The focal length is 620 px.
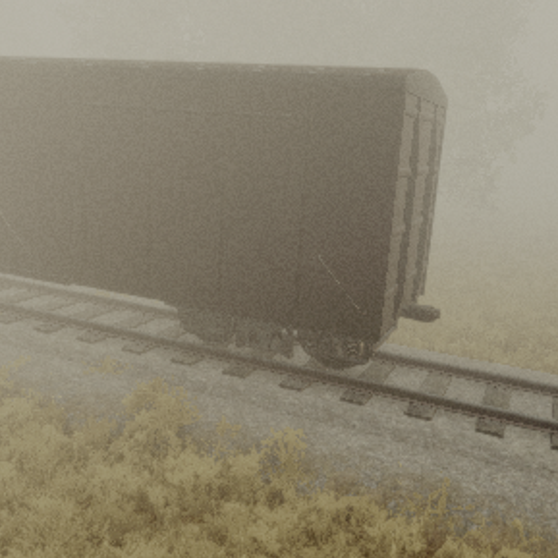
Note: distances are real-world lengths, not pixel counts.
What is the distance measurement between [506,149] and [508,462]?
26.8 m

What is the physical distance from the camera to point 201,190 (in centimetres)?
968

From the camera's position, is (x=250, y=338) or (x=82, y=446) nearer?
(x=82, y=446)

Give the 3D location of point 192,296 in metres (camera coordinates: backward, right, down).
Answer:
(-10.10, -1.39, 0.29)

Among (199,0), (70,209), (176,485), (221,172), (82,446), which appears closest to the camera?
(176,485)

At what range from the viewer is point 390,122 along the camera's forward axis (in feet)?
27.2

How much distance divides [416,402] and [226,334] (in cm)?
352

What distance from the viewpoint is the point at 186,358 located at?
1088 cm

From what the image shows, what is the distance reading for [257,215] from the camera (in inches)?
368

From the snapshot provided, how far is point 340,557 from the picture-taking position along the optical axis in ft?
20.7

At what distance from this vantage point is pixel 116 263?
10.6 meters

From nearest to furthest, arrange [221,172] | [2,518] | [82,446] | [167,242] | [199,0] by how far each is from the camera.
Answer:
[2,518] < [82,446] < [221,172] < [167,242] < [199,0]

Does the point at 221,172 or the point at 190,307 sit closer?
the point at 221,172

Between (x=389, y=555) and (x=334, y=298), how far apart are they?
3.65m

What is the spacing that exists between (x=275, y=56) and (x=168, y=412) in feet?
88.1

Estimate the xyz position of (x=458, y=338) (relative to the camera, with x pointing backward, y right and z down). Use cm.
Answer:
(-1429, 423, 140)

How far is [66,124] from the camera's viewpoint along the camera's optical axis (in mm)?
10464

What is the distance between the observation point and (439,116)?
35.2 ft

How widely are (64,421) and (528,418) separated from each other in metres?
6.87

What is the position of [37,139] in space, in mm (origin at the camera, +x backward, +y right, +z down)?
(-10775, -4098, -2370)

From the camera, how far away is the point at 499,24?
32413 millimetres
